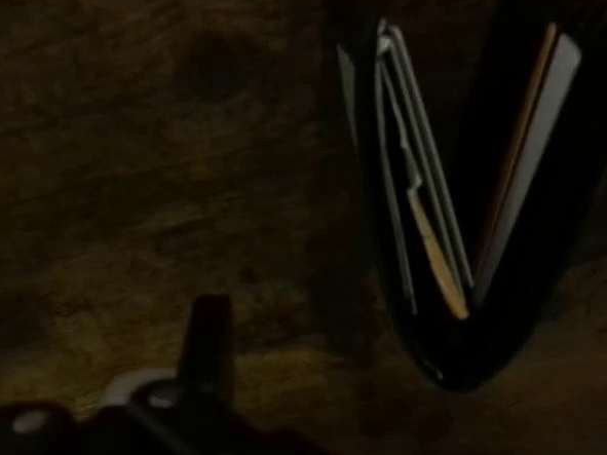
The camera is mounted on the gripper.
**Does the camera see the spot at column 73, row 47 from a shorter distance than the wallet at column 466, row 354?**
no

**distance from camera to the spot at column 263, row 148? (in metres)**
approx. 0.29 metres

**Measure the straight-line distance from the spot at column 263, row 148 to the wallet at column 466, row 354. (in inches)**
approx. 5 inches

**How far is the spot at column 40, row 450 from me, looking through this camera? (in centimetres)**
approx. 10 centimetres

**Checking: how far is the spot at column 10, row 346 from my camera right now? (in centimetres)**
approx. 34 centimetres

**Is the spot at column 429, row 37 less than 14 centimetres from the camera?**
no

